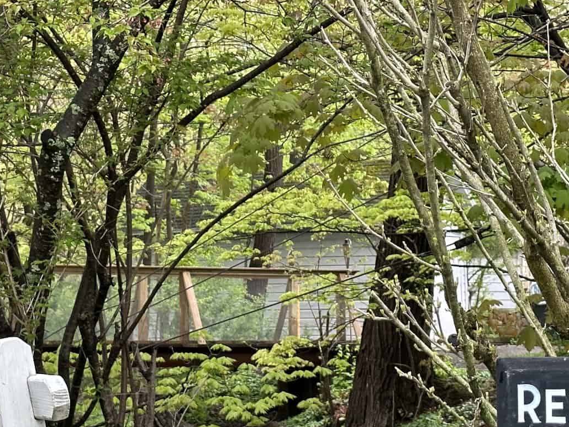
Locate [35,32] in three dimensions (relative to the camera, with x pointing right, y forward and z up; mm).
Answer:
(-1407, 6974, 1019)

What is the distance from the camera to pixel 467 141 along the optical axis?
2.80 metres

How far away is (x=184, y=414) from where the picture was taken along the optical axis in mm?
8224

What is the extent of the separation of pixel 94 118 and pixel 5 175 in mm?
1408

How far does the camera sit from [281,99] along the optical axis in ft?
17.8

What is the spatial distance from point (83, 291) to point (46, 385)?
3572 mm

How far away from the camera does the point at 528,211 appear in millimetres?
2801

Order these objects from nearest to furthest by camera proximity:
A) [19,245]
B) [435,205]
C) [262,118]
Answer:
[435,205], [262,118], [19,245]

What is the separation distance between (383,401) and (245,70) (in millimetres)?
9020

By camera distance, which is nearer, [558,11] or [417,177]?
[558,11]

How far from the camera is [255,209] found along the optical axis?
8.31m

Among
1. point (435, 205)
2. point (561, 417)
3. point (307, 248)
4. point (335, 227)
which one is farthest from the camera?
point (307, 248)

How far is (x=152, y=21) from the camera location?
668 centimetres

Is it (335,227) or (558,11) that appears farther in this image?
(335,227)

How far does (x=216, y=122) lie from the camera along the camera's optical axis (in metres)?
8.07

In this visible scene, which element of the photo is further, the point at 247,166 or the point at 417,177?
the point at 417,177

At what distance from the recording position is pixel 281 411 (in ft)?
63.5

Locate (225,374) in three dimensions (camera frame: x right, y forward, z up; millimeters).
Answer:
(-429, 8835, -1166)

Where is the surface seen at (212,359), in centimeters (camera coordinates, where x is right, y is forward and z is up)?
(-47, 809, -96)

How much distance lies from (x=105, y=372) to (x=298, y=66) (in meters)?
2.32

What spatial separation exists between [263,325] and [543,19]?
32.1ft

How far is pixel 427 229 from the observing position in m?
2.94

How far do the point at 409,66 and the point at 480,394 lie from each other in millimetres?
1208
